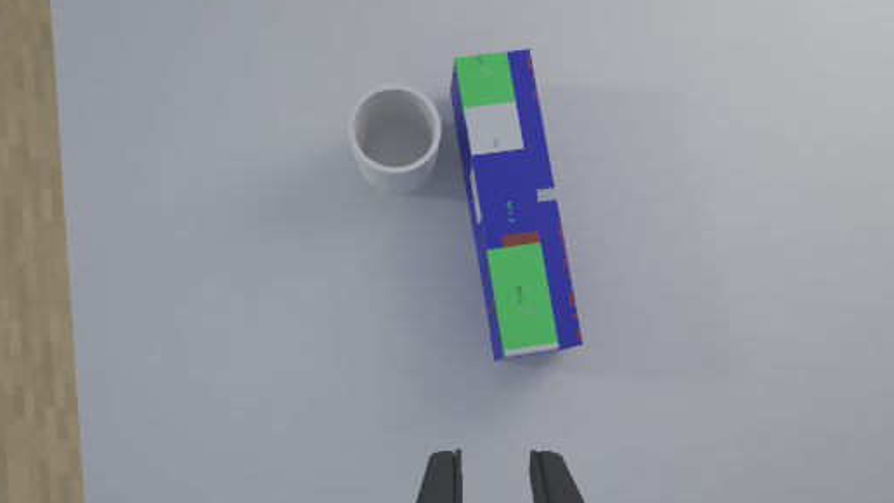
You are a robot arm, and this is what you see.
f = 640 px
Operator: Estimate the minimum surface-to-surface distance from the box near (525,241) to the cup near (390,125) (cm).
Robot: 1.7
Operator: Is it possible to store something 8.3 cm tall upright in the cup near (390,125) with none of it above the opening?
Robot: no
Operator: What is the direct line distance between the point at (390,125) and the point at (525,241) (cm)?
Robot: 14.6
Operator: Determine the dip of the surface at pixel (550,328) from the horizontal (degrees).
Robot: 0
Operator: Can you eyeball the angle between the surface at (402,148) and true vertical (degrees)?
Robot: 90
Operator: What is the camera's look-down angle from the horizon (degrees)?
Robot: 77
